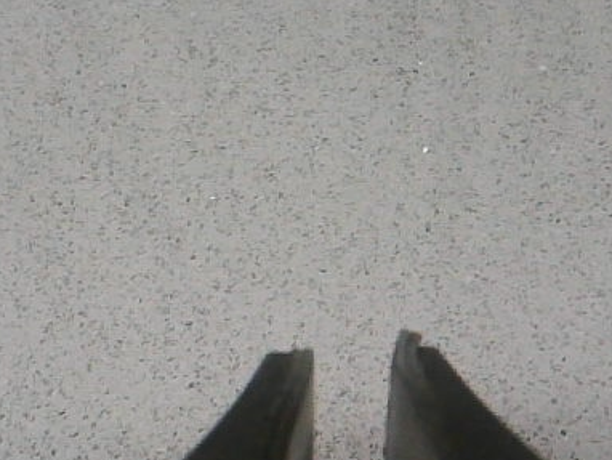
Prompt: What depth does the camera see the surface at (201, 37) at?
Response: 465 millimeters

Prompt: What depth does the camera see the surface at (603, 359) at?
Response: 341 millimeters

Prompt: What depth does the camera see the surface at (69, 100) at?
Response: 451 millimeters

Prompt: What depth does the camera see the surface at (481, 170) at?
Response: 397 millimeters

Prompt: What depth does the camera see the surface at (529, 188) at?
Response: 389 millimeters

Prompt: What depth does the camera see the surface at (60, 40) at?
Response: 476 millimeters

